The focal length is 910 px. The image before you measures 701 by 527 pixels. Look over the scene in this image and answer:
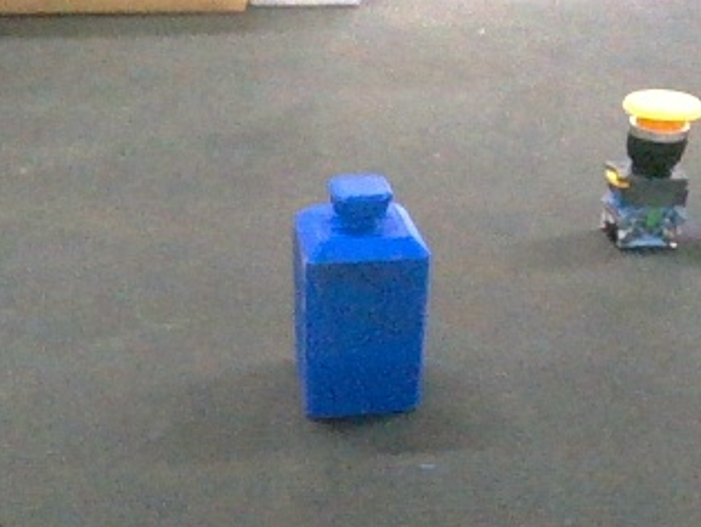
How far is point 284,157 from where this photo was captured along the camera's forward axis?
648mm

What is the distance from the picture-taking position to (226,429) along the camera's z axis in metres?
0.35

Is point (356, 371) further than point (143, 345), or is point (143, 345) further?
point (143, 345)

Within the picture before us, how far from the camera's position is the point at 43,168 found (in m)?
0.63

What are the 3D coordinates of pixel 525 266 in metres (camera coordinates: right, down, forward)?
(0.092, 0.003, 0.484)

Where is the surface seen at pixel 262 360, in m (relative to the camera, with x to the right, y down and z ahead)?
(-0.040, 0.044, 0.399)

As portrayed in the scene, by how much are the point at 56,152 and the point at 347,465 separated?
0.42 m

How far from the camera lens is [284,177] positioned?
609 millimetres

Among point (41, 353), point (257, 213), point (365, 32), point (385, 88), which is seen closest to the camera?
point (41, 353)

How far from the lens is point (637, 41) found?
1.00 m

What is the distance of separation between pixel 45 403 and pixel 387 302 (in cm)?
14.9

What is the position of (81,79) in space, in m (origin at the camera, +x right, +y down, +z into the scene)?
(-0.250, -0.170, 0.844)

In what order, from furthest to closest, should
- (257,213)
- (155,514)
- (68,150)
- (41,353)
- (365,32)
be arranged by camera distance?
(365,32) → (68,150) → (257,213) → (41,353) → (155,514)

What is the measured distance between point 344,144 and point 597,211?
202 mm

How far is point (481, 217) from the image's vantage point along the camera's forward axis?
54.5 cm

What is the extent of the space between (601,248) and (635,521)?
0.22m

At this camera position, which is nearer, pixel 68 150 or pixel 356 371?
pixel 356 371

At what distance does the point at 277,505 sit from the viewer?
1.023ft

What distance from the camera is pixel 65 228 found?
53.1 centimetres

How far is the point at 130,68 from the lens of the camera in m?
0.88

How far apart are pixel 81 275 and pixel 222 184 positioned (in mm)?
151

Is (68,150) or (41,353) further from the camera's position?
(68,150)

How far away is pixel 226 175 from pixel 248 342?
0.23 metres
